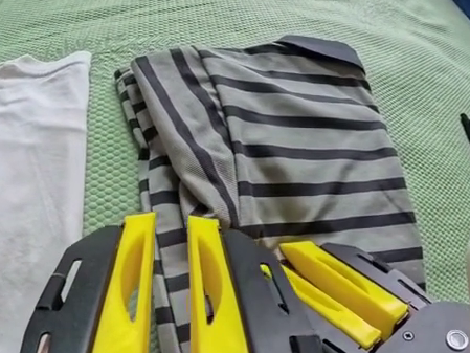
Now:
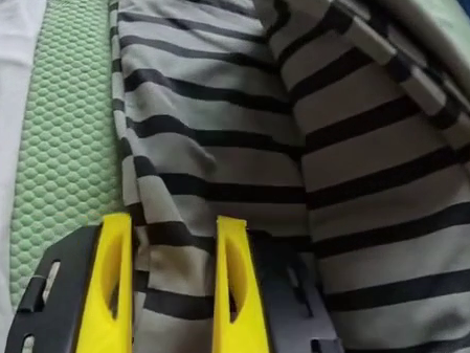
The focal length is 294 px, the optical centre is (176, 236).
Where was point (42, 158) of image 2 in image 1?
[101, 195]
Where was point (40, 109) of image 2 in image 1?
[96, 161]
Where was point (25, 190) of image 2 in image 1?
[90, 217]
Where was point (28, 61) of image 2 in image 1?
[83, 127]
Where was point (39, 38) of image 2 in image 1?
[88, 109]
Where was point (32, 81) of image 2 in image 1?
[88, 141]
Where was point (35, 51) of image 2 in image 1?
[86, 119]
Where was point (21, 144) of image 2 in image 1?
[85, 186]
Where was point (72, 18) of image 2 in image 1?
[109, 91]
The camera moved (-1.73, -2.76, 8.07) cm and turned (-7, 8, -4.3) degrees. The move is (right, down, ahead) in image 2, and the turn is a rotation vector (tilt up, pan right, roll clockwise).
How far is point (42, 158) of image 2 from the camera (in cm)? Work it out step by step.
Match in image 1: (101, 195)
Lens distortion: too large to triangulate
Depth ≈ 18.3 cm
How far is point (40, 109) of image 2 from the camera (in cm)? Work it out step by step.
Match in image 1: (96, 161)
Lens distortion: too large to triangulate
Depth ≈ 18.8 cm
